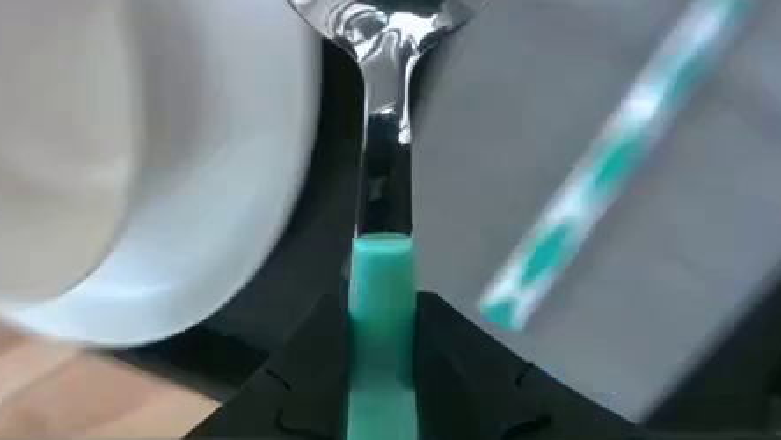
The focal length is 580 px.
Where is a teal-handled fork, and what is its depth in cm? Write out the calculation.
Pixel: (618, 152)
Opposite edges: (624, 98), (666, 129)
Apparent size = sqrt((666 - 624)**2 + (129 - 98)**2) = 52 px
True size ~ 1.7 cm
Depth = focal length * true size / apparent size = 580 * 1.7 / 52 = 19.0 cm
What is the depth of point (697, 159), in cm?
17.9
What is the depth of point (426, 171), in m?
0.20
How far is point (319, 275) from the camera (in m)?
0.24
